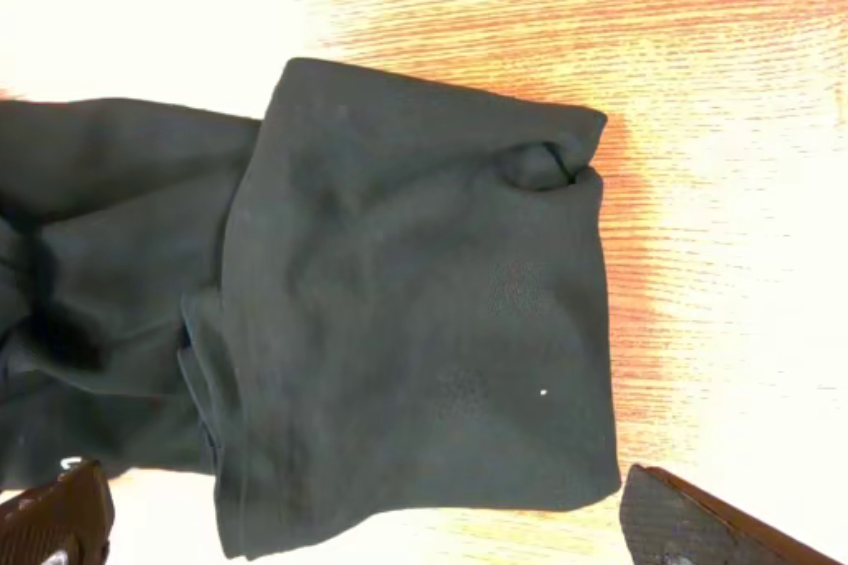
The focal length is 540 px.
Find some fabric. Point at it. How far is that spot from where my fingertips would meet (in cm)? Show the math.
Where the fingertips would meet: at (376, 489), depth ≈ 9.5 cm
Fabric: at (311, 278), depth ≈ 19.3 cm
Forward = object depth − fingertip depth = 19.3 − 9.5 = 9.8 cm
Right of the fingertips ≈ -2.4 cm
Down from the fingertips ≈ -4.0 cm
Straight-line distance = √(forward² + right² + down²) = √(9.8² + (-2.4)² + (-4.0)²) = 10.9 cm
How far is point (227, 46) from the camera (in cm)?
22.7
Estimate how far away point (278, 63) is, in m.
0.22
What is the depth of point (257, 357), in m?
0.20
